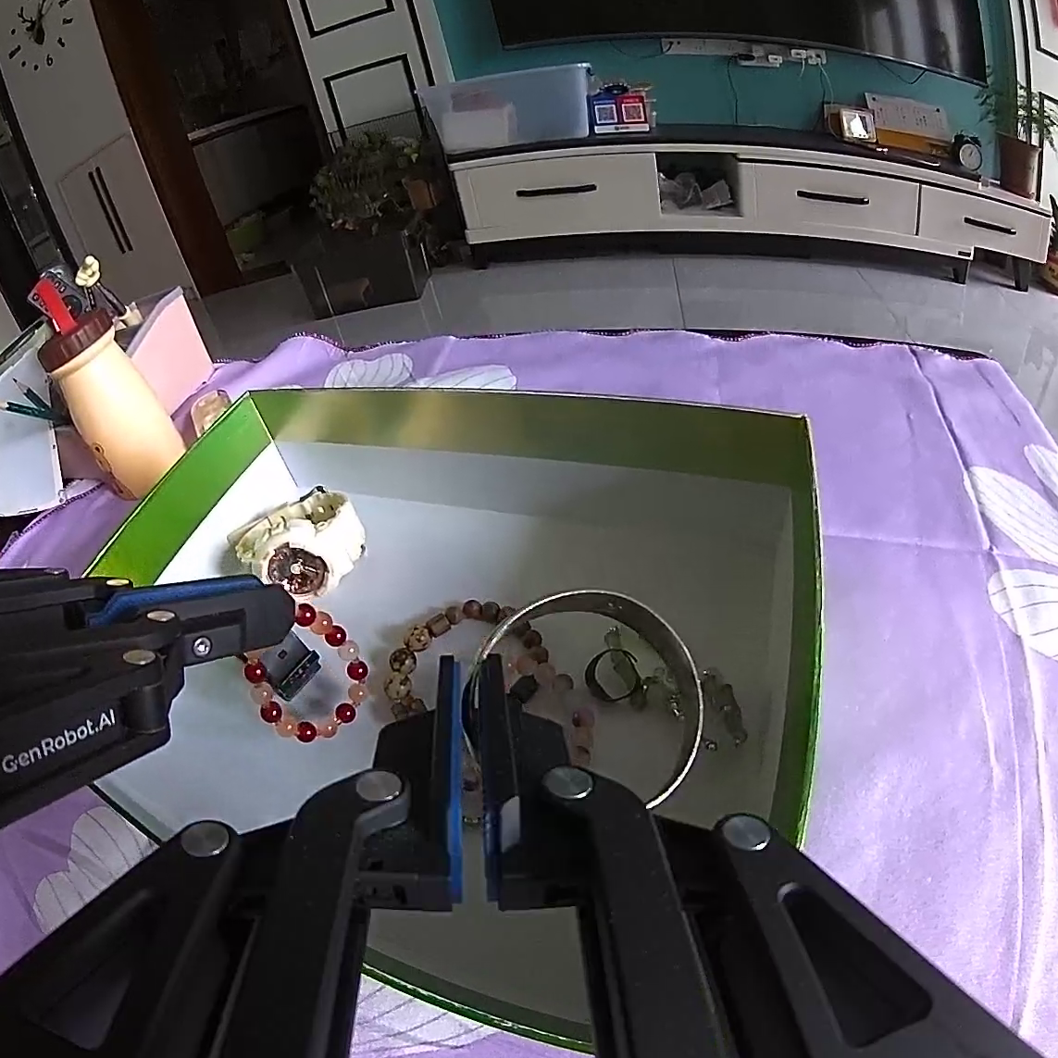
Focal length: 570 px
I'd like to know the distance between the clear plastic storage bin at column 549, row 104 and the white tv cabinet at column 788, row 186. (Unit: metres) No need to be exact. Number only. 0.72
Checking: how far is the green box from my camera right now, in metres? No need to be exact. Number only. 0.23
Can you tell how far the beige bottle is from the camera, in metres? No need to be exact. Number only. 0.35
